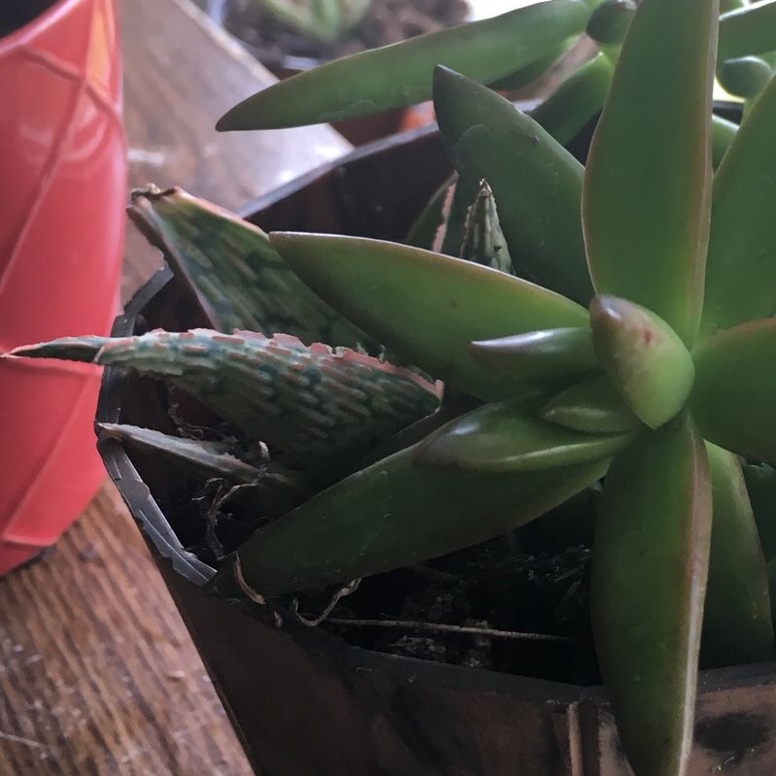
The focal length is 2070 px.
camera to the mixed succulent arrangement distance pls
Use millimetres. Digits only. 274
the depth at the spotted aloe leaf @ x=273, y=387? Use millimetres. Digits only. 293
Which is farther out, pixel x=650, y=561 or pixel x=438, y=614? pixel x=438, y=614
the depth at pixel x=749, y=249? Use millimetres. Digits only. 279
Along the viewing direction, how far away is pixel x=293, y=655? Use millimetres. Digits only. 285
